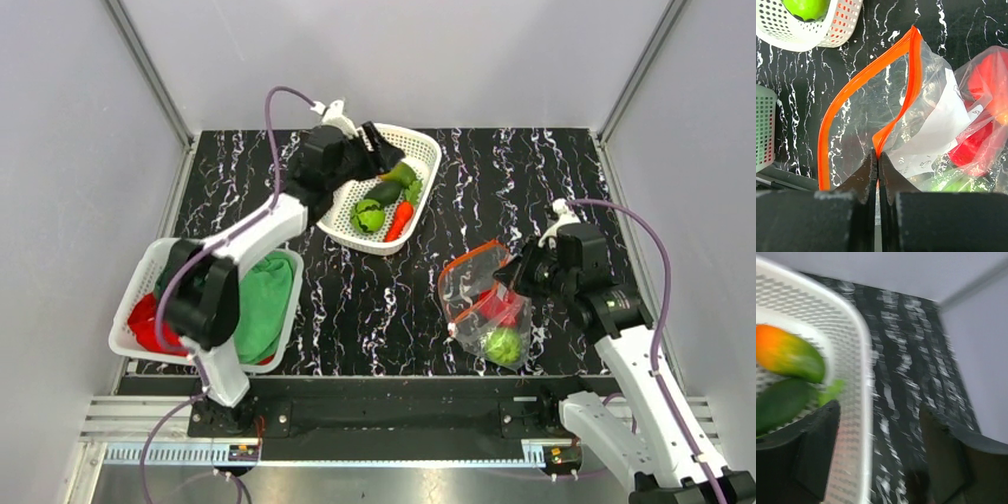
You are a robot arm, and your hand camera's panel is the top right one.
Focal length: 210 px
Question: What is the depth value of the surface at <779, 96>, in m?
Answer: 0.511 m

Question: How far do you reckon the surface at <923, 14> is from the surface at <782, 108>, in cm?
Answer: 38.6 cm

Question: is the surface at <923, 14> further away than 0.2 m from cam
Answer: Yes

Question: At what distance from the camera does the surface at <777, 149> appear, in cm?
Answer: 53.3 cm

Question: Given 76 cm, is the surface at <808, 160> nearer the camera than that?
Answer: Yes

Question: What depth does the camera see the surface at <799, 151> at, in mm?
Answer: 485 mm

